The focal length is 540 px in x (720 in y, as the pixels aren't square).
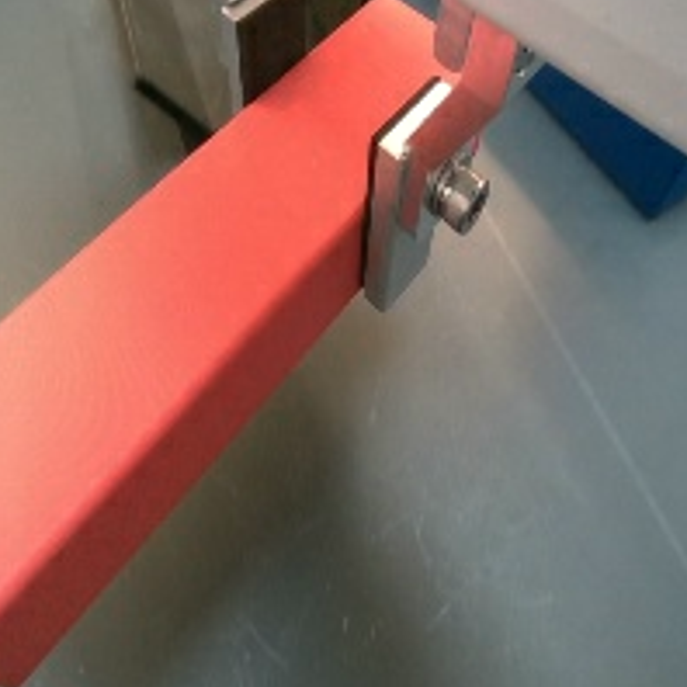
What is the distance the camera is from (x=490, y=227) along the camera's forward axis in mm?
232

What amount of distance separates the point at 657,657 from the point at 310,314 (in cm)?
12.9

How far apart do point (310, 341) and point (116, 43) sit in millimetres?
203

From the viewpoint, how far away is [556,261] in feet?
0.74

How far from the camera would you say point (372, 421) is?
0.19m

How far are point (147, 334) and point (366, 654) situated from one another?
9.7cm

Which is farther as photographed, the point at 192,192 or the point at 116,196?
the point at 116,196

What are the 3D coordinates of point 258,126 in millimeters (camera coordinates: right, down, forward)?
(-22, -42, 138)

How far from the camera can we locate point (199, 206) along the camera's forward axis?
127 millimetres

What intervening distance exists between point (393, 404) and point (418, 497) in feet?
0.09

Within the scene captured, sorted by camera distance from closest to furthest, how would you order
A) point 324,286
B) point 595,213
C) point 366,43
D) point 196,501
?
1. point 324,286
2. point 366,43
3. point 196,501
4. point 595,213

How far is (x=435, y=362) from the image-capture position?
20.3 cm

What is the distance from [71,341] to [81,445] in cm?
1.9

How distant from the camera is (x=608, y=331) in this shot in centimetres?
21.4

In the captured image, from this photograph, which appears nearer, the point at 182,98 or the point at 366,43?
the point at 366,43

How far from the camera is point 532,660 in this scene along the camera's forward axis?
0.538 ft

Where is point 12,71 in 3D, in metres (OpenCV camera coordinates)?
(-0.166, -0.103, 0.254)

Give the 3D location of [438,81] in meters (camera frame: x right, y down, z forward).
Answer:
(0.021, -0.043, 0.119)

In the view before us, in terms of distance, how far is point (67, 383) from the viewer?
107mm

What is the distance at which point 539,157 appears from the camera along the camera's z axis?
9.88 inches

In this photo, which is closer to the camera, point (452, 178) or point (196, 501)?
point (452, 178)

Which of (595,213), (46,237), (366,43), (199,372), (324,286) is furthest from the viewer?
(595,213)

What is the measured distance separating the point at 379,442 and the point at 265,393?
0.06m
